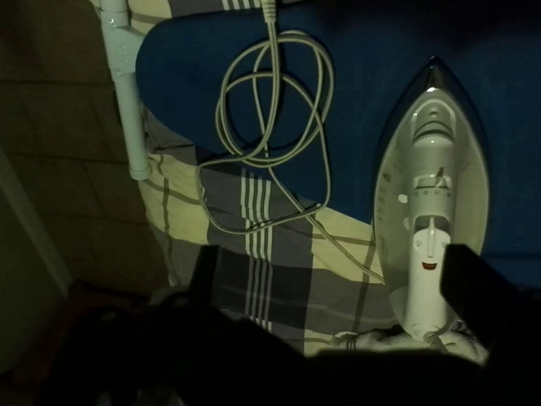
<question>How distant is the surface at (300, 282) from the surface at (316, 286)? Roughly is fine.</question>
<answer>Roughly 2cm.</answer>
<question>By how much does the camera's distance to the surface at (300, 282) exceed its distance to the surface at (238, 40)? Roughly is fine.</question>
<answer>Just about 21cm.</answer>
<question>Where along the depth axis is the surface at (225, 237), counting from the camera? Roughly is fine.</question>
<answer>Estimated at 59cm.</answer>
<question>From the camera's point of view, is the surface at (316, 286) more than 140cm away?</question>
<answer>Nope.</answer>
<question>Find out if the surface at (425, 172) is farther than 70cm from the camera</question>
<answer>Nope.</answer>
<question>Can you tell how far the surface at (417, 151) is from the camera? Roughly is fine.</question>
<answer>Around 34cm.</answer>
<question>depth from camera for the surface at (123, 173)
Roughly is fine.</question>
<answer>Its depth is about 146cm.</answer>
